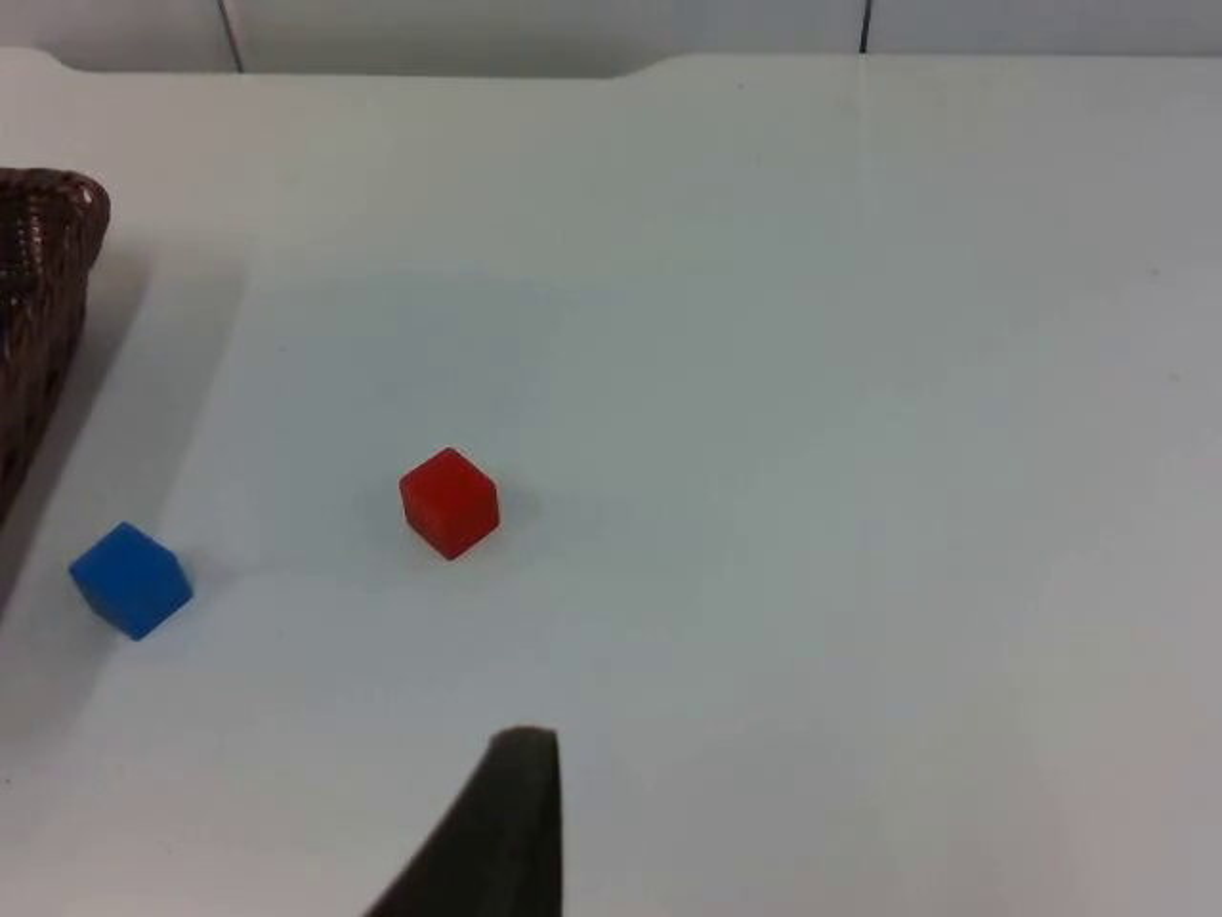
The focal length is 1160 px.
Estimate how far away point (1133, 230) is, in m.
0.599
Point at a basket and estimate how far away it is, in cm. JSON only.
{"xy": [52, 211], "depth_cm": 54.3}
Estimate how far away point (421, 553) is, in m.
0.487
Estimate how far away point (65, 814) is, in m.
0.418
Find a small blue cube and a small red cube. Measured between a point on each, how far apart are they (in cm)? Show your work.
Small blue cube: at (128, 577), depth ≈ 45.1 cm
Small red cube: at (447, 495), depth ≈ 47.0 cm
Offset in the image plane ≈ 12.3 cm
Depth offset = 47.0 - 45.1 = 1.9 cm
Straight-line distance = sqrt(offset in the image plane^2 + depth offset^2) = sqrt(12.3^2 + 1.9^2) = 12.4 cm
